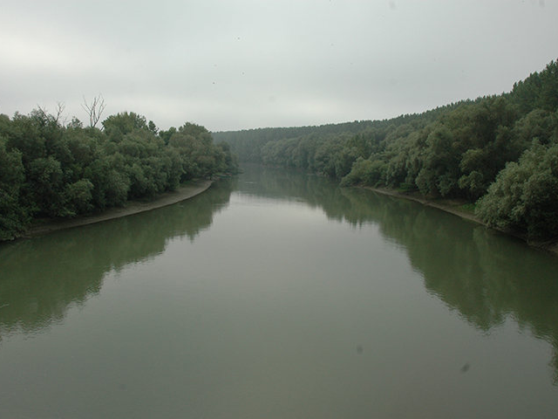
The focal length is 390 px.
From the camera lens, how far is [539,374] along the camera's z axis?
10.7m

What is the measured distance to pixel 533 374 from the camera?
10687 millimetres

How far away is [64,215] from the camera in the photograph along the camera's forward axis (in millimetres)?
26704

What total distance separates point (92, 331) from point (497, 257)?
20936mm

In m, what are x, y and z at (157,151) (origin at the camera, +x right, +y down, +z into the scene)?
(-14.41, -6.86, 46.28)

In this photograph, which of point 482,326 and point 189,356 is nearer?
point 189,356

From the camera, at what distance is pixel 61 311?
13934 millimetres

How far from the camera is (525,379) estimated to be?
10410 millimetres

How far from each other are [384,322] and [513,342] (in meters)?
3.83

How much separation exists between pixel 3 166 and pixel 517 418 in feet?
84.2

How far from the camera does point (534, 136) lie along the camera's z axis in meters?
36.3

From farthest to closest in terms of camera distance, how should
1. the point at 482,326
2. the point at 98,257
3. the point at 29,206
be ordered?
the point at 29,206
the point at 98,257
the point at 482,326

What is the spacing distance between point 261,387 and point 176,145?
57173 mm

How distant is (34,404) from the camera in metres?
8.65

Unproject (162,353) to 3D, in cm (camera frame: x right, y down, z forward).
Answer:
(-328, 406, 1100)

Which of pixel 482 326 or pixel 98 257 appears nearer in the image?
pixel 482 326

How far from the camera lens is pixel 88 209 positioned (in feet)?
98.7

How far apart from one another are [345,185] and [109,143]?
1687 inches

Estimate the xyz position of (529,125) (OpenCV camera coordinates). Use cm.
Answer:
(2284, -768, 3668)

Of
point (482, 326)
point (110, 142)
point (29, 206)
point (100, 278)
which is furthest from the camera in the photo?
point (110, 142)

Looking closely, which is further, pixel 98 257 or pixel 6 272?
pixel 98 257

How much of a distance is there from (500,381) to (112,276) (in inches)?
615

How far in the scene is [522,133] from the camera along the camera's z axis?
119ft
